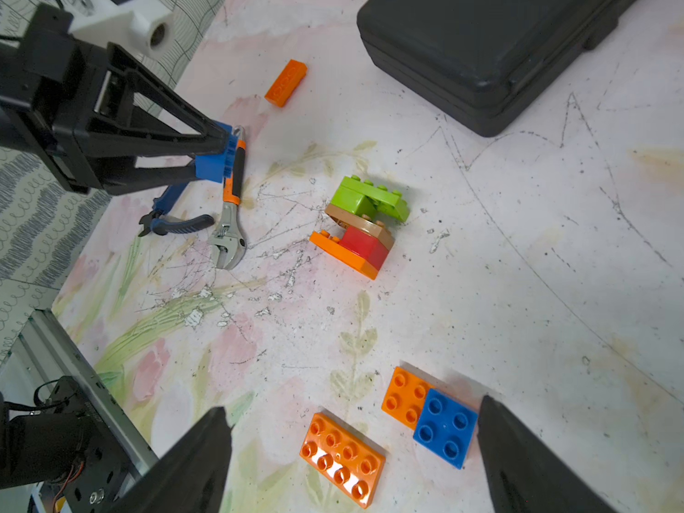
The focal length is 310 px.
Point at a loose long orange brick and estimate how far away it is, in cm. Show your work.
Pixel: (342, 459)
Endpoints: (307, 432), (377, 483)
Apparent span = sqrt((377 - 307)^2 + (483 - 432)^2) = 87 px
Physical span: about 6.4 cm
Distance = focal length * physical span / apparent span = 310 * 6.4 / 87 = 22.8 cm
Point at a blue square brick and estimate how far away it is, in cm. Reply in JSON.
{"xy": [444, 435], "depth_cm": 19.2}
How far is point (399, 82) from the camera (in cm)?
34.8
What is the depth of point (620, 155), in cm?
22.7
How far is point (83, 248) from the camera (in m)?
0.545
